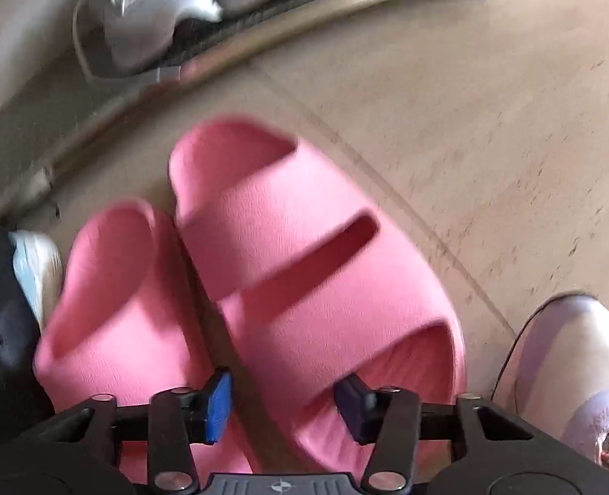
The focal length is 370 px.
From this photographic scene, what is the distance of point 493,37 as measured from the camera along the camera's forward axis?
295 millimetres

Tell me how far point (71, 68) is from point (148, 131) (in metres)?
0.20

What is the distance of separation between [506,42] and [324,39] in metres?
0.19

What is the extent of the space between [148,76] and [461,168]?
27.8 centimetres

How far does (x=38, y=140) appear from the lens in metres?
0.29

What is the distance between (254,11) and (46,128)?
9.48 inches

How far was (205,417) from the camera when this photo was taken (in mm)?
82

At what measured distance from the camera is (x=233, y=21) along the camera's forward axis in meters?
0.29

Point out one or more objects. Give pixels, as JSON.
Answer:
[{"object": "pale lilac sneaker", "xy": [581, 360]}]

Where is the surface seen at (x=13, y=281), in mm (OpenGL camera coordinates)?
(-211, -18, -200)

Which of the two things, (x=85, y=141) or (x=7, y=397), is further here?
(x=85, y=141)

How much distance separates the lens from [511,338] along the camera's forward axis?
170mm

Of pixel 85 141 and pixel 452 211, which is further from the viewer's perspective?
pixel 85 141

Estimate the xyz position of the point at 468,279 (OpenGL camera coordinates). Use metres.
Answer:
(0.093, -0.016, -0.190)

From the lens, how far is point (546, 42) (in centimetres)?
28.4

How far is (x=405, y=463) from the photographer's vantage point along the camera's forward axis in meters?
0.06

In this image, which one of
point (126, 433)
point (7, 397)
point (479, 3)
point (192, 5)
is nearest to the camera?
point (126, 433)

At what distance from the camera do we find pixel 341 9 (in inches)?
13.42
